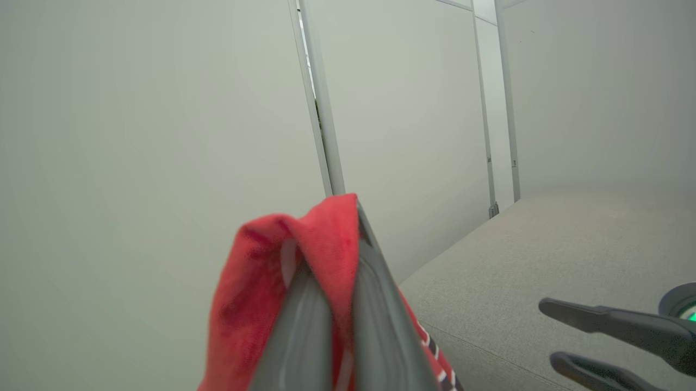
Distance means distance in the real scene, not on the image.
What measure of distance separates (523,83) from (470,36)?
345 mm

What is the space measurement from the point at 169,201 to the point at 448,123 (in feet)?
3.587

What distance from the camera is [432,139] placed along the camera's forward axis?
1122 mm

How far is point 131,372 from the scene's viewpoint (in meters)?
0.497

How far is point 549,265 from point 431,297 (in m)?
0.266

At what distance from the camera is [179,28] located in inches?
21.23

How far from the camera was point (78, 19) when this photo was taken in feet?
1.433

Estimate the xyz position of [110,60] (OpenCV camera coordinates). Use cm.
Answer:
(-44.1, -23.7, 47.1)

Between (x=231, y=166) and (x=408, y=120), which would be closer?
(x=231, y=166)

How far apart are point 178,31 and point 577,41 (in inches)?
53.54

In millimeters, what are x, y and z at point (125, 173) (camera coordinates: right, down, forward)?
(-425, -27, 493)

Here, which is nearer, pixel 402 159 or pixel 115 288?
pixel 115 288

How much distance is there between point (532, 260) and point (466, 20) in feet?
3.858

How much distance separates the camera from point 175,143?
1.796 ft

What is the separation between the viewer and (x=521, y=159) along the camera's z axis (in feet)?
4.285

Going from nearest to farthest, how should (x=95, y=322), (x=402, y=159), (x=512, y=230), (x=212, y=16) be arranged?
(x=95, y=322), (x=212, y=16), (x=512, y=230), (x=402, y=159)

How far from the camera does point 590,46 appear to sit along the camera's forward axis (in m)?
0.980

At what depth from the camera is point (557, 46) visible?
106.1cm

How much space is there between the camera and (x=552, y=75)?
1.106 m

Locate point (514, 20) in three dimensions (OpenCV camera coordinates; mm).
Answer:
(732, -737, 1143)

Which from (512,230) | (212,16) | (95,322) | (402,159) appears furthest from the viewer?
(402,159)

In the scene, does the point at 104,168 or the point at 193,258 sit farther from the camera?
the point at 193,258

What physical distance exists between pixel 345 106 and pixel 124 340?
2.506 ft
